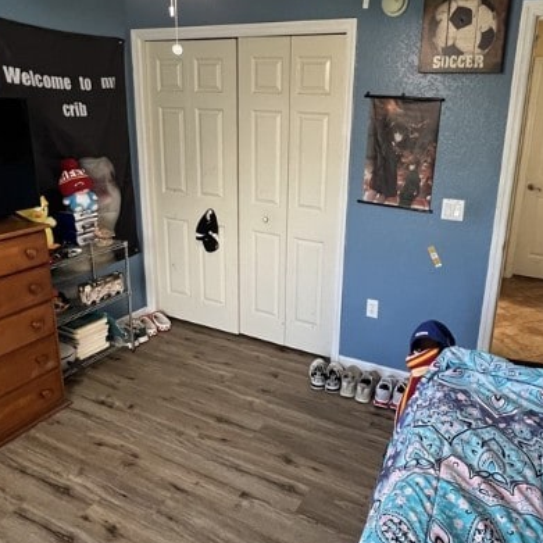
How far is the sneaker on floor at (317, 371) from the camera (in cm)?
284.1
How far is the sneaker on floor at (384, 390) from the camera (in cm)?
267.0
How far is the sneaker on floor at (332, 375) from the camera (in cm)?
279.7
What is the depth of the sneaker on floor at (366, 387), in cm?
274.0
